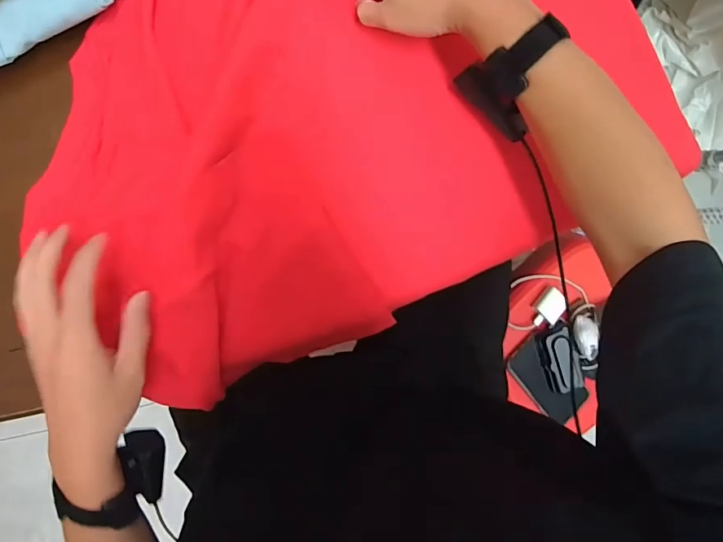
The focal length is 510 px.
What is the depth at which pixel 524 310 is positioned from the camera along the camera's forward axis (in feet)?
2.362

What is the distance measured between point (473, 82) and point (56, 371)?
35.7 cm

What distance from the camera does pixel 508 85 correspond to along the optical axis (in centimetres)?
31.9

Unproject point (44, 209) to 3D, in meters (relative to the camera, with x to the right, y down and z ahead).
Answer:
(-0.258, -0.042, 0.352)

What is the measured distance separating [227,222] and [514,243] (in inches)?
9.38

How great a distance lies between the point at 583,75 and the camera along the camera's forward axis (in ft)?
0.944

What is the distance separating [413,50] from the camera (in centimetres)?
39.2

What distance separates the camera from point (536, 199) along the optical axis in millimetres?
416

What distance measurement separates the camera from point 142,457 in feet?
1.092

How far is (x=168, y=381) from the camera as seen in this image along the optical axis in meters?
0.354

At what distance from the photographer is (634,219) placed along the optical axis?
289 mm

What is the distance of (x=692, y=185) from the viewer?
125.7 cm

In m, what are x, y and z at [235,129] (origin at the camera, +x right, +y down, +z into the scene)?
(-0.096, -0.108, 0.367)

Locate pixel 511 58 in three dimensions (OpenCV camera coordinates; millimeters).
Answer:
(104, -136, 304)
